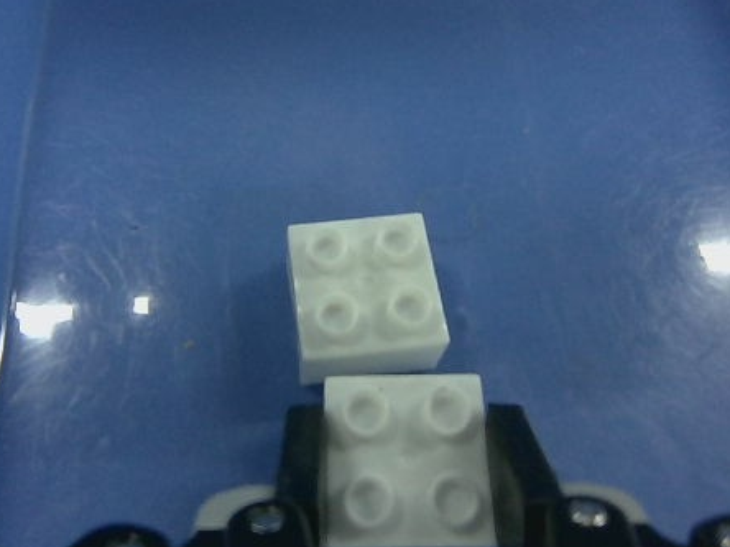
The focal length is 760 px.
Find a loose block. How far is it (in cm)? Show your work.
Location: (365, 294)
Endpoints: (294, 304), (438, 288)
Size in the image = √((438 − 294)² + (304 − 288)²) = 145 px
True size ≈ 3.2 cm
Depth = focal length × true size / size in the image = 760 × 3.2 / 145 = 16.8 cm
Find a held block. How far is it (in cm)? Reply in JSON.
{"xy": [406, 460], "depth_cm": 14.6}
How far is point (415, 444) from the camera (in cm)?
14.8
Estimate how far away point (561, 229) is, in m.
0.203
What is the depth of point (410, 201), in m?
0.204
